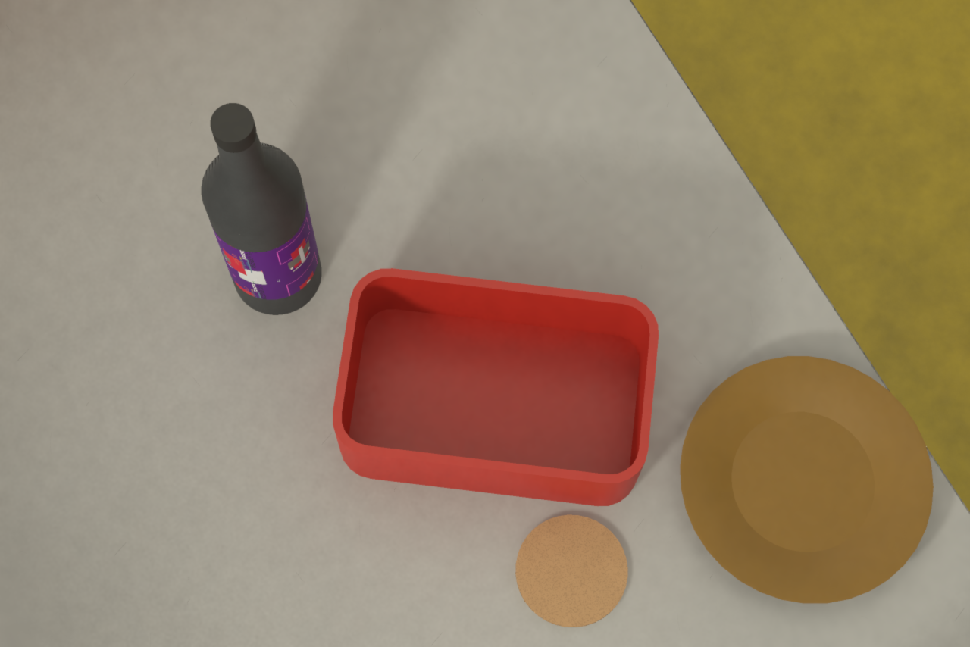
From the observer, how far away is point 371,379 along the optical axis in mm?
1400

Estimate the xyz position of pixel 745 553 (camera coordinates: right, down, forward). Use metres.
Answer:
(0.210, 0.186, 1.349)

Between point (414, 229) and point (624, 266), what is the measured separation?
0.184 meters

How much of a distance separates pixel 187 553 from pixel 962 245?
1.247m

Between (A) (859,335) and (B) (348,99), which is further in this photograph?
(A) (859,335)

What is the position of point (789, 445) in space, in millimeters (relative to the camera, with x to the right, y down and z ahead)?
(253, 101, 1386)

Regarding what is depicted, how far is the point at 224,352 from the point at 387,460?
195mm

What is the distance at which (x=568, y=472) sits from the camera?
1294mm

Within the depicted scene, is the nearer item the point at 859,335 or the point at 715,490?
the point at 715,490

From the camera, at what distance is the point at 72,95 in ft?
4.863

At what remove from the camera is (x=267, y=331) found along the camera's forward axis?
4.644 feet

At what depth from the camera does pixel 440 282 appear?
1.342 m

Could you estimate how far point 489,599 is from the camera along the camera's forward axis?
1347 millimetres

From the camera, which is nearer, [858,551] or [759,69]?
[858,551]

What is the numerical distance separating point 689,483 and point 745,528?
0.058 meters

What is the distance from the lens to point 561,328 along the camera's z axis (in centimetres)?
141.5

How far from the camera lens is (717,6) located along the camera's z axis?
2306 mm
